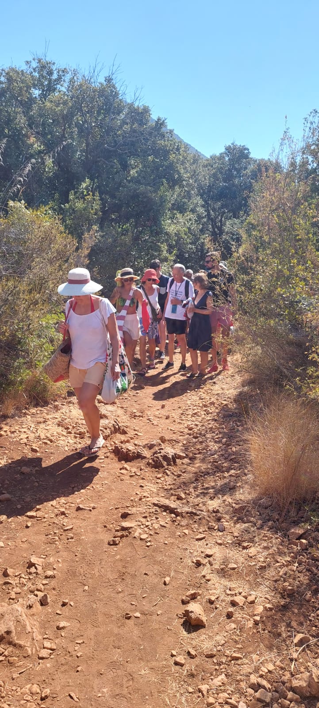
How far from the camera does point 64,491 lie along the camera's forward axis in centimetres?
416

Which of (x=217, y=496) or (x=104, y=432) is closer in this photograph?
(x=217, y=496)

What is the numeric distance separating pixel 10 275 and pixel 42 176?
33.7ft

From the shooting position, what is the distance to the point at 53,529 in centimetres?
363

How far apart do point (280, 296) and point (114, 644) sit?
4239 mm

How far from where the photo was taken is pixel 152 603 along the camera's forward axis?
2.91 metres

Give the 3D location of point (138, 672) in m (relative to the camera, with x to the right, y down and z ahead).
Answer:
(-0.10, 1.54, 2.46)

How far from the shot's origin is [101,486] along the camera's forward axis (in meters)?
4.29

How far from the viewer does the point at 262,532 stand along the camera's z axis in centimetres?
348

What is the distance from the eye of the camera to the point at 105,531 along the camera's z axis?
143 inches

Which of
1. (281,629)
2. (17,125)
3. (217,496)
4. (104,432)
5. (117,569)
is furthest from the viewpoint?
(17,125)

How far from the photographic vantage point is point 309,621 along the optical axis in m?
2.68

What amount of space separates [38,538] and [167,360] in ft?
21.0

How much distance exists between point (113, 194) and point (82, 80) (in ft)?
13.9

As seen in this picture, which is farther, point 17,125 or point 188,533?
point 17,125

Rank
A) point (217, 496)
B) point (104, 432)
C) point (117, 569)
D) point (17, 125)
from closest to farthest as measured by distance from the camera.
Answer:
point (117, 569) < point (217, 496) < point (104, 432) < point (17, 125)

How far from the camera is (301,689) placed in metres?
2.27

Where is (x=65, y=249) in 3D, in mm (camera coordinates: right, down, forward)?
(-1589, -1765, 8594)

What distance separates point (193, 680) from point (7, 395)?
3.93 meters

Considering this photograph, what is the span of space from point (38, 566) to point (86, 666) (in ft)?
2.68

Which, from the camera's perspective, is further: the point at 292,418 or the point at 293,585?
the point at 292,418

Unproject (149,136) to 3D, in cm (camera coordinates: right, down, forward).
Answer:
(-36, -800, 1875)

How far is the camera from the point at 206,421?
20.0 feet
